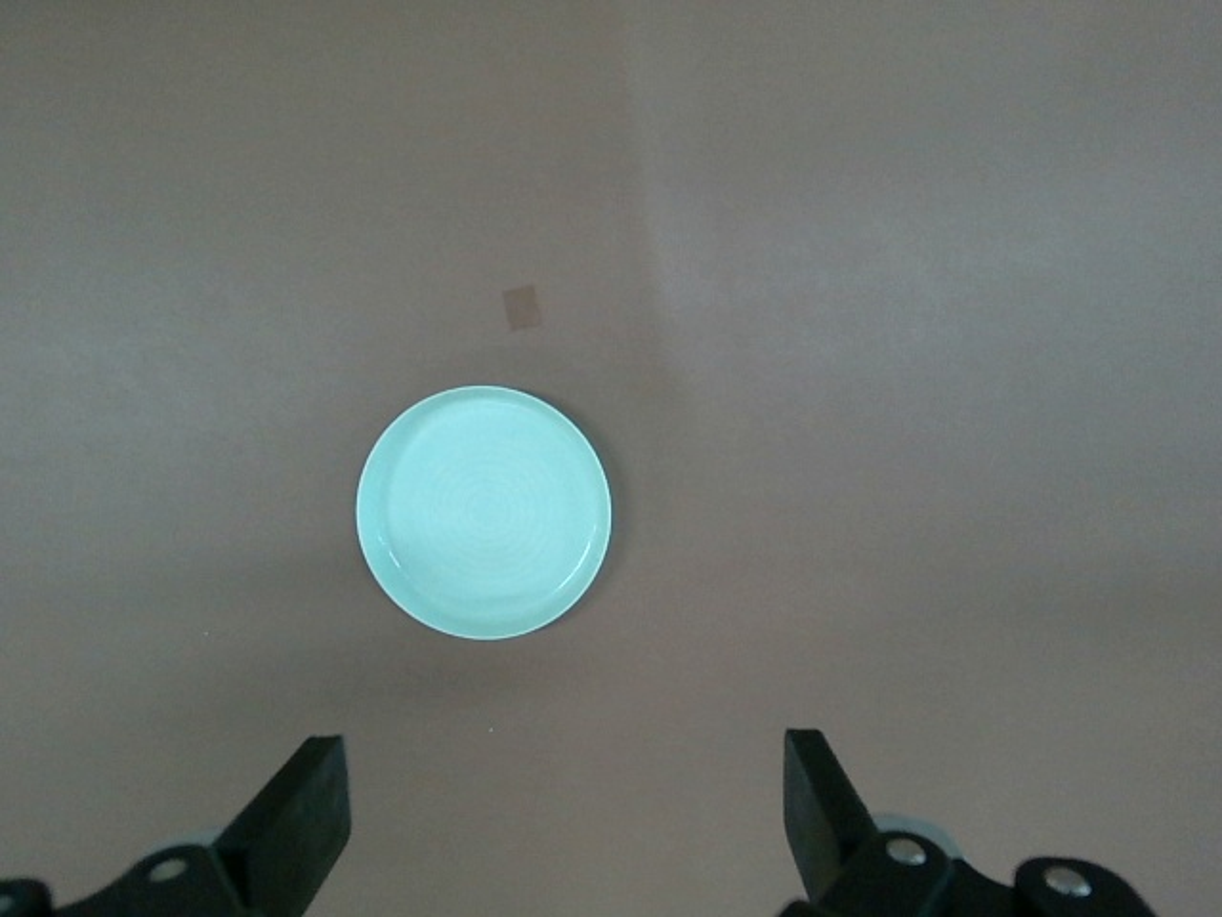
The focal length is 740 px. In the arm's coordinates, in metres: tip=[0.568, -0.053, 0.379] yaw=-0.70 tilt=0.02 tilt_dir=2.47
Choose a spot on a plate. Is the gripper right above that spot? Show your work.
Plate: pixel (482, 495)
Where the gripper would land: (611, 505)
Offset right in the image: about -0.096 m
Offset up in the image: about 0.009 m
Image right, in the arm's axes = (cos(yaw), sin(yaw)) = (cos(-0.70), sin(-0.70)) = (0.765, -0.644)
Image up, in the arm's axes = (-sin(yaw), cos(yaw)) = (0.644, 0.765)
Move = offset right * image right + offset up * image up = -0.096 * (0.765, -0.644) + 0.009 * (0.644, 0.765) = (-0.068, 0.069) m
New position = tip + move = (0.568, -0.053) + (-0.068, 0.069) = (0.500, 0.016) m
Length of the move = sqrt((-0.068)^2 + 0.069^2) = 0.097 m
Lined up (within 0.02 m)? 0.097 >= 0.02, so no
